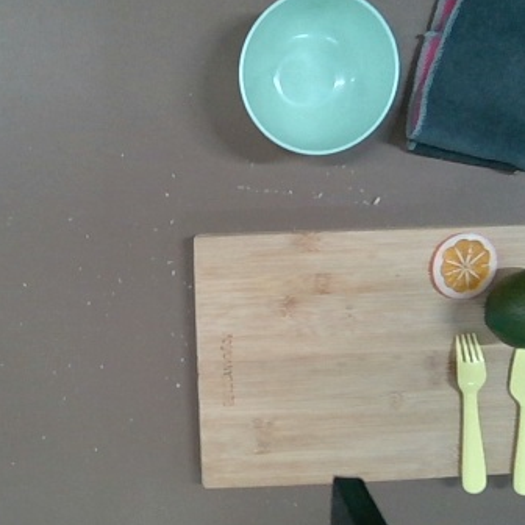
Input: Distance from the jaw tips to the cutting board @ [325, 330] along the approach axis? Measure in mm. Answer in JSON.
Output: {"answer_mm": 364}
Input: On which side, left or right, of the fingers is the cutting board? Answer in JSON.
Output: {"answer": "right"}
